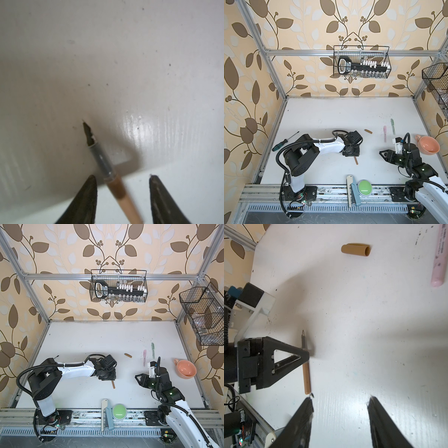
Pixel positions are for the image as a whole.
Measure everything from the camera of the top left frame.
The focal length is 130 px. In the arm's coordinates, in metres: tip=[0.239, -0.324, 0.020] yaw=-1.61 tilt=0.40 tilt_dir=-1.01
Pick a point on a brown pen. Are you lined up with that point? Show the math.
Brown pen: pixel (115, 185)
Spot straight below the gripper: (118, 174)
Offset right in the image ≈ -0.003 m
Offset up in the image ≈ -0.010 m
Image right, in the arm's axes = (cos(yaw), sin(yaw)) = (cos(-1.61), sin(-1.61)) = (-0.039, -0.999)
Image up, in the arm's axes = (-sin(yaw), cos(yaw)) = (0.999, -0.039)
Move = offset right × image right + offset up × image up = -0.003 × (-0.039, -0.999) + (-0.010) × (0.999, -0.039) = (-0.010, 0.003) m
Goal = tip + move = (0.239, -0.324) + (-0.010, 0.003) = (0.229, -0.321) m
Distance to move = √((-0.010)² + 0.003²) = 0.010 m
Lined up (within 0.02 m)? 0.010 < 0.02, so yes
